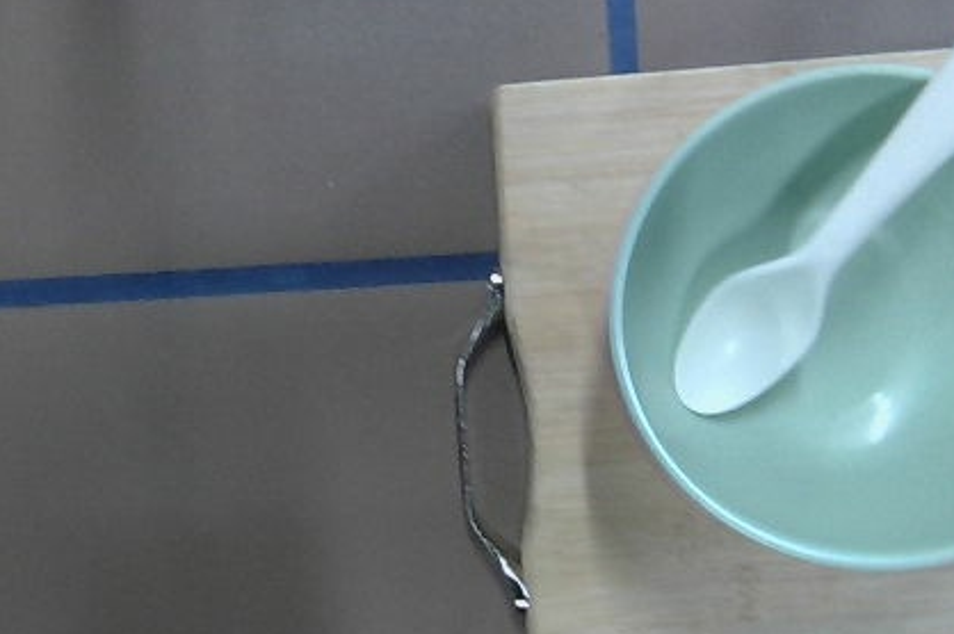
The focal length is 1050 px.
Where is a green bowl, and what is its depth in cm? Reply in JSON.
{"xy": [950, 404], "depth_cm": 31.3}
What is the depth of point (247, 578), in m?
0.37
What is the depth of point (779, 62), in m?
0.36
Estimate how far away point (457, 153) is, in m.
0.37
